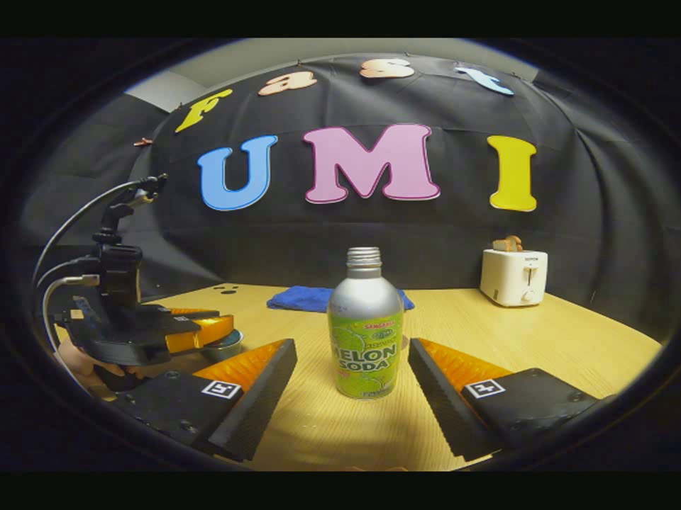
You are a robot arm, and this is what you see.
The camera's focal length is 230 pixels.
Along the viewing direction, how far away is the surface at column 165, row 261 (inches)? Depth: 23.1 inches.
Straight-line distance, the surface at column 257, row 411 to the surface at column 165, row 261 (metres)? ~0.762 metres
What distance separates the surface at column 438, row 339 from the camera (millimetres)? Maybe 333 millimetres.
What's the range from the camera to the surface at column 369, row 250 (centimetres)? The surface at column 369, row 250 sits about 17.5 centimetres away.
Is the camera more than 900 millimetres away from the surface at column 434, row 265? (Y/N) N
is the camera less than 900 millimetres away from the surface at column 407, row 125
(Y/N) Y
